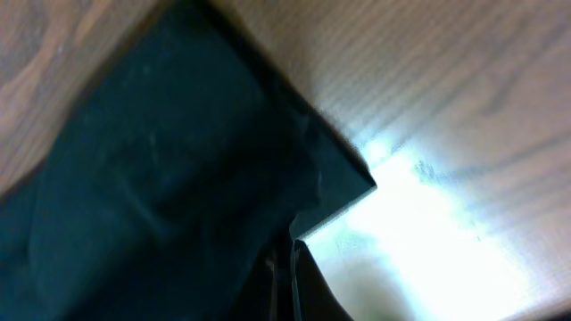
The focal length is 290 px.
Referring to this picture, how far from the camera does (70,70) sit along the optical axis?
0.525 ft

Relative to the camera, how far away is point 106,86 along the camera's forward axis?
16.3cm

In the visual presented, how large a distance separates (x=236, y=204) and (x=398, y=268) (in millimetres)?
135

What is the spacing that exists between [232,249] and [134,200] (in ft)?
0.248

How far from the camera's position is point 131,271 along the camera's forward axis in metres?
0.222

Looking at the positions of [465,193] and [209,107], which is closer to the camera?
[209,107]

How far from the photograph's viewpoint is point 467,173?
0.595ft

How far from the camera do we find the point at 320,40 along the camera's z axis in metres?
0.149

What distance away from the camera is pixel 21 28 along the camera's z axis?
151 millimetres

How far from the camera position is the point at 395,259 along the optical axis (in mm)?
218

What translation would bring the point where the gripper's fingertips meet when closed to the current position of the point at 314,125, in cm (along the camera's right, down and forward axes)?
(1.9, -5.5, 7.4)

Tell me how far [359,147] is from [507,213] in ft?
0.383

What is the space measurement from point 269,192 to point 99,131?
111mm

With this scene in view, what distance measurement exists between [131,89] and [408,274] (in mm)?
233

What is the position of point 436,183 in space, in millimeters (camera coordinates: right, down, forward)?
(99, 15, 186)

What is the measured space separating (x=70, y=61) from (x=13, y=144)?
0.245 feet

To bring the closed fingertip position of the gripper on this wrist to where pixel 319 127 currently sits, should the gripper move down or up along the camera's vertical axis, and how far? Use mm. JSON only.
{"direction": "up", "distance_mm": 54}

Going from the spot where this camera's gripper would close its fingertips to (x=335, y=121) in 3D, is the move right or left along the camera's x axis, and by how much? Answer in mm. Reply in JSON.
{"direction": "right", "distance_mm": 31}

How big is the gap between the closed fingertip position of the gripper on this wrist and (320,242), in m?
0.123

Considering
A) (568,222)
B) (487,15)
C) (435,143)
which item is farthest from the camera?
(568,222)

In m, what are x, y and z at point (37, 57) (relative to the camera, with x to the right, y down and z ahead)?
(-0.135, -0.056, 0.157)

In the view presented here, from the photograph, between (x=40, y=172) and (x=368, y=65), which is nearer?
(x=368, y=65)

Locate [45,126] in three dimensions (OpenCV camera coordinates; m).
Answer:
(-0.146, -0.020, 0.176)

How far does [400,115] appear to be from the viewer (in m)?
0.166

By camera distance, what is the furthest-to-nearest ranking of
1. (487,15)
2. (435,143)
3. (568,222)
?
(568,222), (435,143), (487,15)

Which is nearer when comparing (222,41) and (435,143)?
(222,41)

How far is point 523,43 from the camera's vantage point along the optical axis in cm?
14.6
